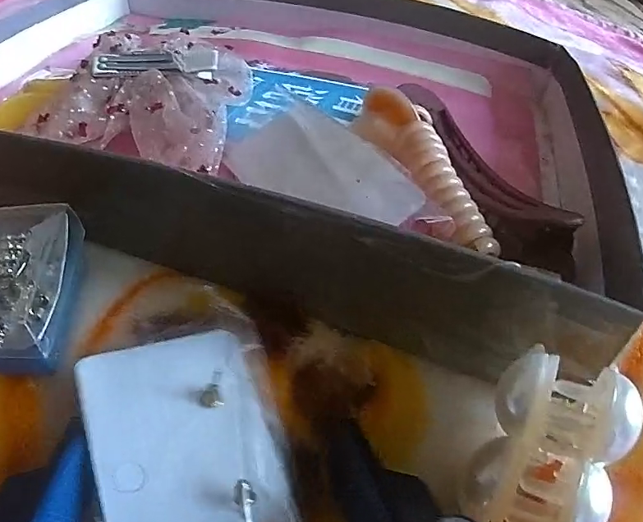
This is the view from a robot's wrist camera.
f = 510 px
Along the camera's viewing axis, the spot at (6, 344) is 3.9in out.
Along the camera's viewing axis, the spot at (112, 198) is 5.1in out.
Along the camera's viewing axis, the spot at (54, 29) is 10.2in out.
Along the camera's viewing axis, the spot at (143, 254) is 5.6in out.
